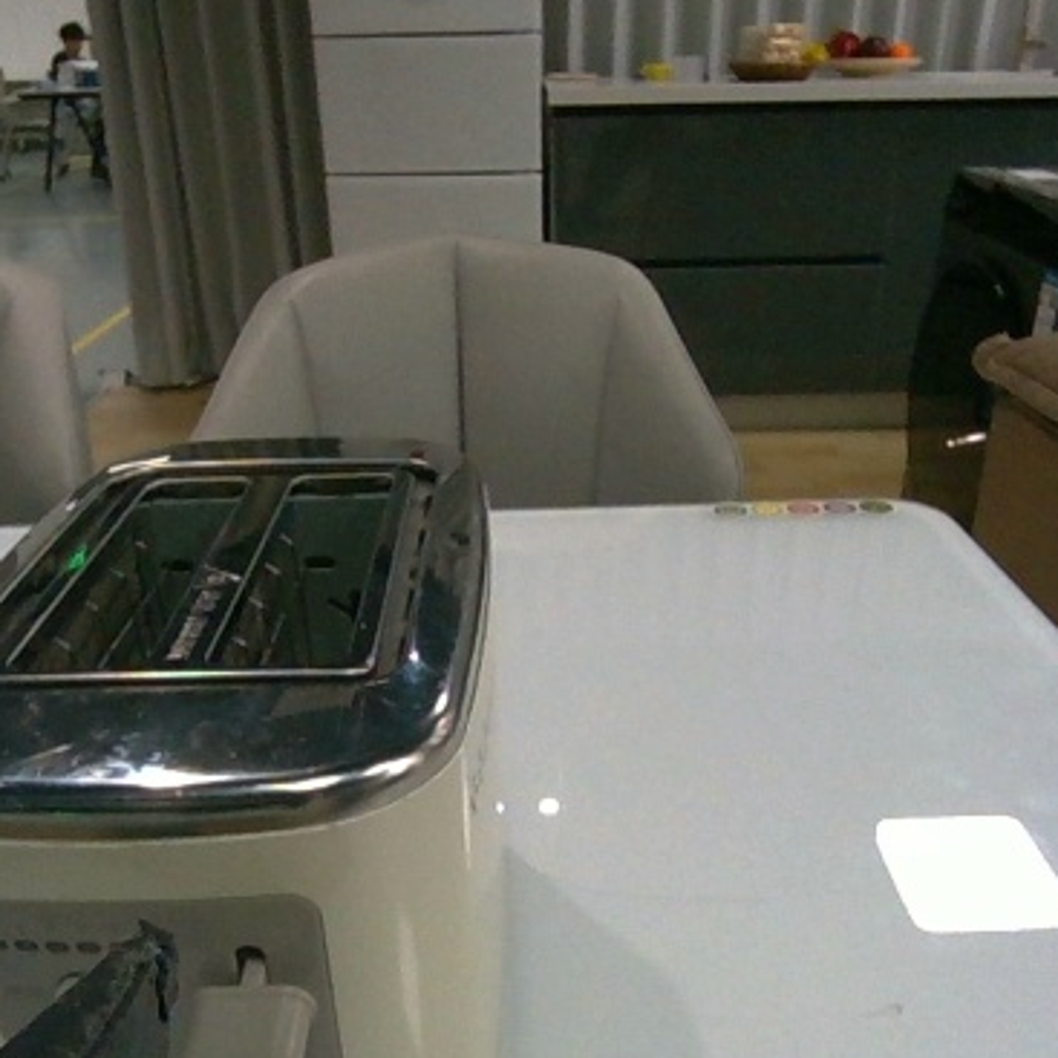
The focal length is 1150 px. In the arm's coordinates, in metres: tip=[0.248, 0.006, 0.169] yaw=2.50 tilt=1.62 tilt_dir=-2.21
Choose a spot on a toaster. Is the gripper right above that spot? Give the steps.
Toaster: at (203, 843)
Going straight down, the gripper lands: below the picture
Gap right in the picture ≈ -0.076 m
Gap up in the picture ≈ 0.127 m
Picture right, in the arm's axes = (cos(yaw), sin(yaw)) = (cos(2.50), sin(2.50)) = (-0.801, 0.598)
Picture up, in the arm's axes = (-sin(yaw), cos(yaw)) = (-0.598, -0.801)
Move = gap right × picture right + gap up × picture up = -0.076 × (-0.801, 0.598) + 0.127 × (-0.598, -0.801) = (-0.015, -0.147) m
New position = tip + move = (0.248, 0.006) + (-0.015, -0.147) = (0.233, -0.141) m
Distance to move = √((-0.015)² + (-0.147)²) = 0.148 m
Lined up (within 0.02 m)? 0.148 ≥ 0.02, so no
